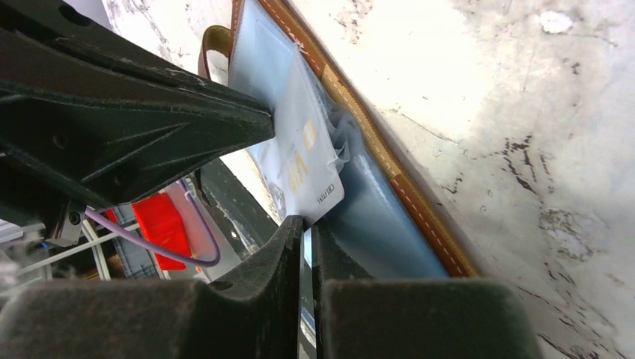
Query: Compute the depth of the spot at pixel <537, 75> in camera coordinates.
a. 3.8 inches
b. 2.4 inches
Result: b
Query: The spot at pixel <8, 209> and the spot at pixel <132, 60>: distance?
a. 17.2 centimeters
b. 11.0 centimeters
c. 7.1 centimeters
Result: c
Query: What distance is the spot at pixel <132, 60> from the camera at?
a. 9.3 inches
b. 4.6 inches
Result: b
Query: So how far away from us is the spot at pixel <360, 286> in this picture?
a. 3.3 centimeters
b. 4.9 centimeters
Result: a
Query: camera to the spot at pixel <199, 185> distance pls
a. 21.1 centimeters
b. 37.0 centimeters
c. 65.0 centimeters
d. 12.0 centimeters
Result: b
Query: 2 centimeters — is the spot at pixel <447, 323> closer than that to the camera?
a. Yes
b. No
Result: b
